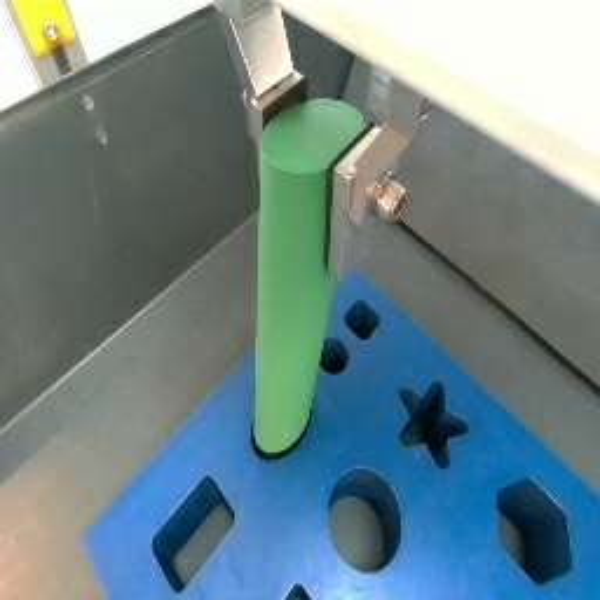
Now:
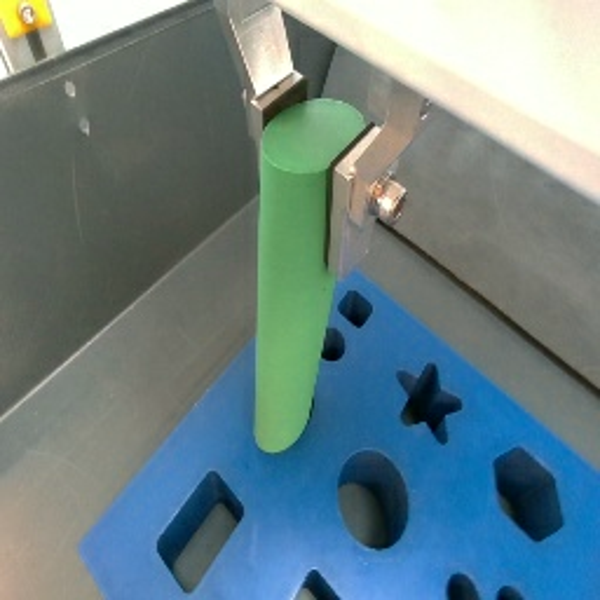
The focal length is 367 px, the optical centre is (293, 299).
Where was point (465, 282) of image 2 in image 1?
[488, 292]
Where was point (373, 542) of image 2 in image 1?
[366, 562]
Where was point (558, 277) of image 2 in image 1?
[593, 293]
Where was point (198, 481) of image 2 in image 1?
[193, 485]
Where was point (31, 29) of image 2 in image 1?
[56, 45]
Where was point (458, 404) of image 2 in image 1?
[463, 427]
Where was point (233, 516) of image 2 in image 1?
[231, 519]
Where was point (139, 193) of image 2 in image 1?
[156, 197]
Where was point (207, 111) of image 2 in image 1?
[223, 115]
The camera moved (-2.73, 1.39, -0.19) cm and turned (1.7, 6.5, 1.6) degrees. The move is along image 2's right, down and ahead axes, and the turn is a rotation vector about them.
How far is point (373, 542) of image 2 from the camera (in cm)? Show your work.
In image 1: (366, 562)
Lens distortion: small, but non-square pixels can throw off triangulation
Estimated depth ≈ 25.0 cm
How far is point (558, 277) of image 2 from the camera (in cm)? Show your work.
In image 1: (593, 293)
Lens distortion: small
With the camera's turn undone = (593, 293) rotated by (-1.7, -6.5, -1.6) degrees = (529, 297)
Shift in x = 529 - 558 = -29 px
Pixels from centre = 529 - 293 = 236 px
Depth = (focal length × move right - pixels from centre × move ahead) / shift = (367 × (-2.73) - 236 × (-0.19)) / (-29) = (-1001.91 - (-44.84)) / (-29) = -957.07 / (-29) = 33.0 cm
